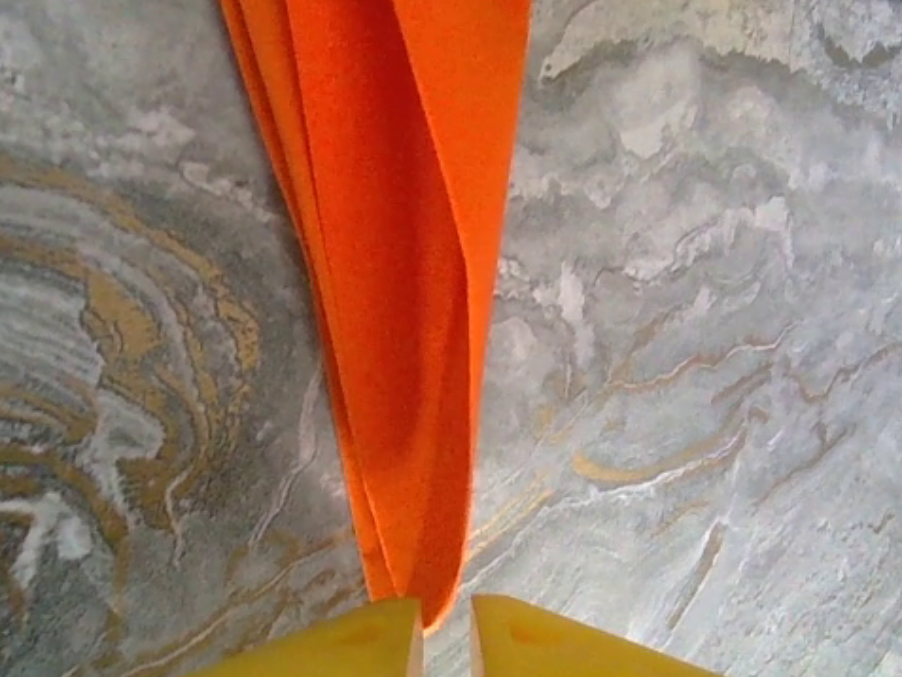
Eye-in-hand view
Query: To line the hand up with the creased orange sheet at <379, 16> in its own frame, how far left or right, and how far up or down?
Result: Left by 0.8 cm, up by 7.1 cm.
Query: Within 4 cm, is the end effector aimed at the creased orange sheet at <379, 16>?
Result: No.
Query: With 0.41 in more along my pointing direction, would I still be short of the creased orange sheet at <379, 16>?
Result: Yes.
